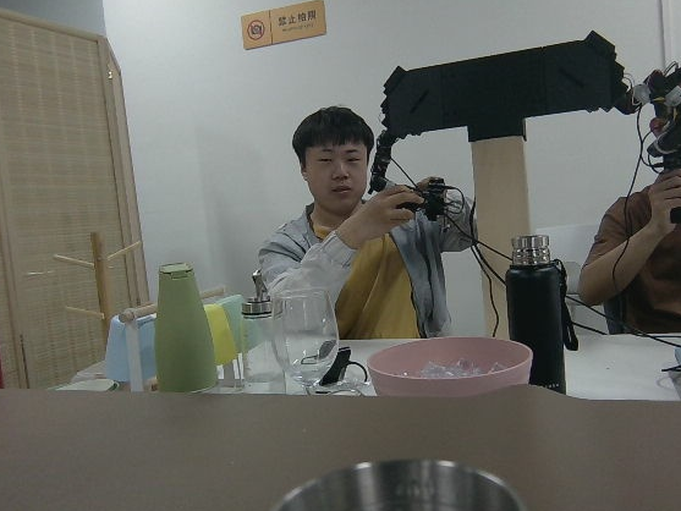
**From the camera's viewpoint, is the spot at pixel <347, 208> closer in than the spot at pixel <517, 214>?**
no

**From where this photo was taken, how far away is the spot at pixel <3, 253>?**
approximately 158 centimetres

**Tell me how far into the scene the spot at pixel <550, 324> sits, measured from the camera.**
approximately 73 centimetres

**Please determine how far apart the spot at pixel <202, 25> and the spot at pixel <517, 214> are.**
approximately 216 centimetres

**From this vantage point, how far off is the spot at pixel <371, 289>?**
approximately 138 centimetres

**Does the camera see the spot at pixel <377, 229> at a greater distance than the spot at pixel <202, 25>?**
no

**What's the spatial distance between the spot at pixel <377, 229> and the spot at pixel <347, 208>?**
approximately 28 centimetres

